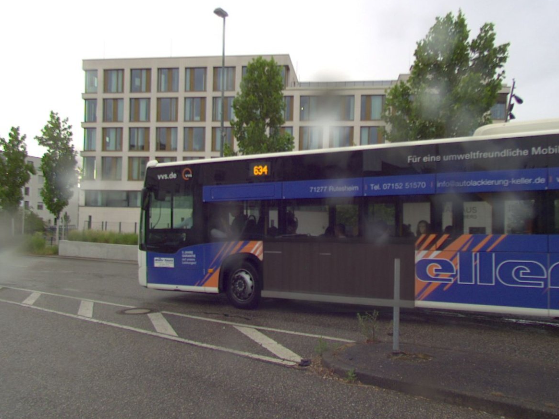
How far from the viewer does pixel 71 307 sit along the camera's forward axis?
9.30 m

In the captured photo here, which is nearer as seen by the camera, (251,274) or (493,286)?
(493,286)

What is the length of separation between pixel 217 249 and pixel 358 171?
3015 millimetres

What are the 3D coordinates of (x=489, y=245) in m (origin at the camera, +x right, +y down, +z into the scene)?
(3.04, 0.51, 6.96)

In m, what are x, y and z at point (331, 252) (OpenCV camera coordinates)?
(0.86, 0.70, 7.99)

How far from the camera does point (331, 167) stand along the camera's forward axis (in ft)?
26.7

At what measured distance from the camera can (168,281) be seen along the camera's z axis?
949 centimetres

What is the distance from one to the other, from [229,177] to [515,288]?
5105mm

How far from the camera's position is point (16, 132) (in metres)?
29.6

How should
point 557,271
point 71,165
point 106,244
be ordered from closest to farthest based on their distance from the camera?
point 557,271 < point 106,244 < point 71,165

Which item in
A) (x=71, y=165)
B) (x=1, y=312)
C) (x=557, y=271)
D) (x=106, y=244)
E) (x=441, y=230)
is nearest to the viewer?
(x=557, y=271)

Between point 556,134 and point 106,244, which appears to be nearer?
point 556,134

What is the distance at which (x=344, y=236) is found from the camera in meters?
9.64

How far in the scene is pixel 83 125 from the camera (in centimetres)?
5537

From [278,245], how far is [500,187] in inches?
144

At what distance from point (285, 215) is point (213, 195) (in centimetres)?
145

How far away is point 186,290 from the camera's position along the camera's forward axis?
9308 mm

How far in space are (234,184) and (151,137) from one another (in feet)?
157

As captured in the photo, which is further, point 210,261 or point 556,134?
point 210,261

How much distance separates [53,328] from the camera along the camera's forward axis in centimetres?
2487

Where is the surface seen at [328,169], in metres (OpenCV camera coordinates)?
(0.83, -0.66, 8.17)

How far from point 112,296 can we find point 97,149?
4832 centimetres

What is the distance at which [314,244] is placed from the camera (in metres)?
8.16
